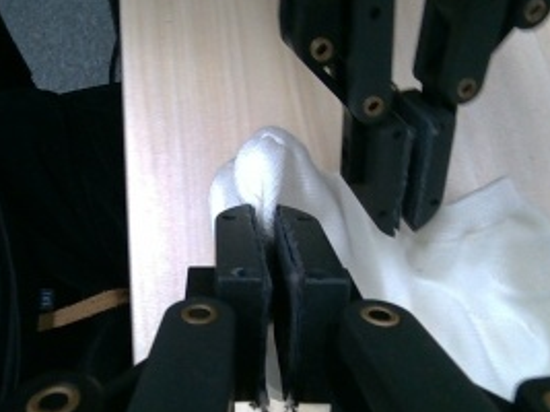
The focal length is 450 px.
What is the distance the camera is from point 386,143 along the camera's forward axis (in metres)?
0.13

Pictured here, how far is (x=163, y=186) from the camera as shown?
0.20 m

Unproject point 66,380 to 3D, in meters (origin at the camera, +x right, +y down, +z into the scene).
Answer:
(-0.025, 0.021, 0.051)

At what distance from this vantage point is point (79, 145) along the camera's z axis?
1.047 feet

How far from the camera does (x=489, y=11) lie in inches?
4.59

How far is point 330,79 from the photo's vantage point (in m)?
0.12

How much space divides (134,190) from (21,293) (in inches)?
5.08

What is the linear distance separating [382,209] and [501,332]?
6.6 cm

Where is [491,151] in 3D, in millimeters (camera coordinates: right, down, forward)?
(88, -23, 197)

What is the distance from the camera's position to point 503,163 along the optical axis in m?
0.20

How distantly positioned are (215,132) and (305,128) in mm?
41

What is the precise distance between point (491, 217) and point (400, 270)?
0.04m

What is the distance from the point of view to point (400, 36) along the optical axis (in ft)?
0.71

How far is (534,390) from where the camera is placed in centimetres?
5.6

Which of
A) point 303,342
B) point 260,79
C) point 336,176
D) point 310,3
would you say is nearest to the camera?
point 303,342

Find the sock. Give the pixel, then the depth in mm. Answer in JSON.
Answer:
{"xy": [503, 270], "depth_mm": 169}

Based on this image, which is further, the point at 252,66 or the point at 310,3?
the point at 252,66

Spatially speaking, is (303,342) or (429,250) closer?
(303,342)
